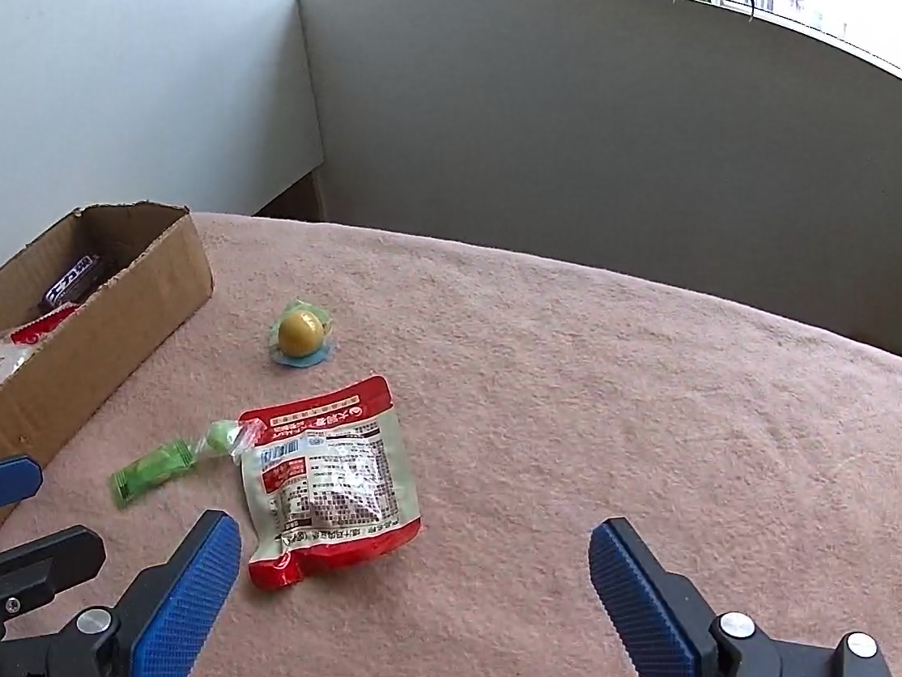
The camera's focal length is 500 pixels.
Prompt: To reach the red-white packet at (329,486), which way would the dark snack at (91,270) need to slide across the image, right or left?
Response: Right

Prompt: depth check: moving the red-white packet to the dark snack, does it go closer to the camera or farther from it?
Response: Farther

Prompt: if the fingers only open to 40 millimeters, is the red-white packet too wide for them? Write 1 for yes and 0 for no.
Response: 1

Prompt: Answer up or down. In the frame, which way is the dark snack from the red-white packet?
Response: Up

